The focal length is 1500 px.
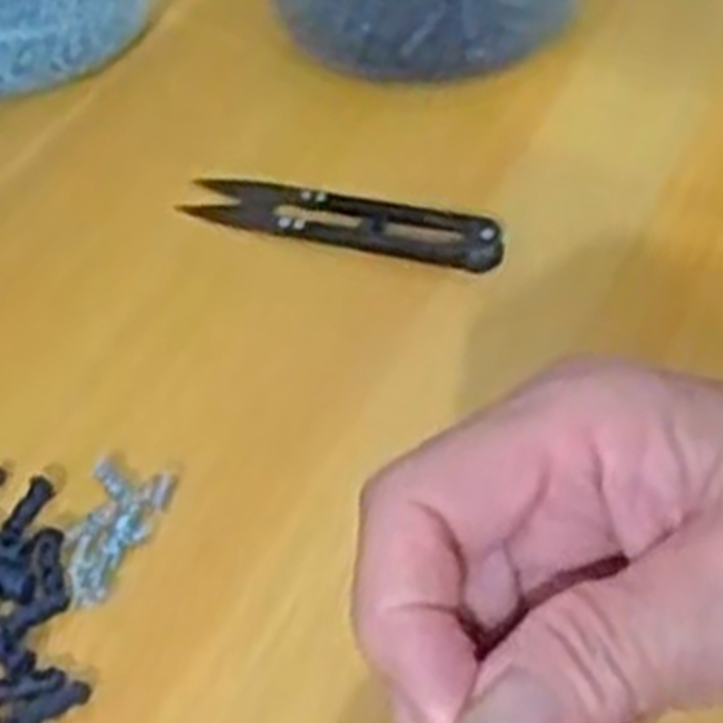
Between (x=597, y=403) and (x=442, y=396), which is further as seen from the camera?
(x=442, y=396)

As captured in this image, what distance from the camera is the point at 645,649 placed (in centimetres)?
23.7

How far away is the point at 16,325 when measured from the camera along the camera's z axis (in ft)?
1.435

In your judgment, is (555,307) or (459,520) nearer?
(459,520)

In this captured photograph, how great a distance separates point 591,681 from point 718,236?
0.757ft

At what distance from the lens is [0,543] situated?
366 mm

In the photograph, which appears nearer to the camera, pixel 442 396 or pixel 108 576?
pixel 108 576

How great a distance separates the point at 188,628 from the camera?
0.351 m

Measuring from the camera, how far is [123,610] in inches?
13.90

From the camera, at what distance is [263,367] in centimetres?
41.5

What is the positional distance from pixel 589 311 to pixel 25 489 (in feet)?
0.532

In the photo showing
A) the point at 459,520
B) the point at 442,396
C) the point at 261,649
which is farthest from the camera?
the point at 442,396

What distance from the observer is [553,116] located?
0.501 metres

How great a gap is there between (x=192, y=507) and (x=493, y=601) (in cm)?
13.3

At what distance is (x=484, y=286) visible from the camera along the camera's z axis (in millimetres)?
432

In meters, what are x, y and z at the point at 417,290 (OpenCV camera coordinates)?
(0.016, -0.021, 0.432)

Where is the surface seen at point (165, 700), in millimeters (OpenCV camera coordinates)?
(-43, 74, 335)

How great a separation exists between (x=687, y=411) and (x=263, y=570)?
14.4cm

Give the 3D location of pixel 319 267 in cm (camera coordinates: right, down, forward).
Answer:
(-1.3, -2.8, 44.5)

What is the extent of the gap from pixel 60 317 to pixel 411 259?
105 millimetres

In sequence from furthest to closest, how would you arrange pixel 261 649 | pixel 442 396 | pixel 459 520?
pixel 442 396, pixel 261 649, pixel 459 520

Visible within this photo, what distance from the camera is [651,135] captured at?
493 mm

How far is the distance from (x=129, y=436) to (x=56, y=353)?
4.5cm
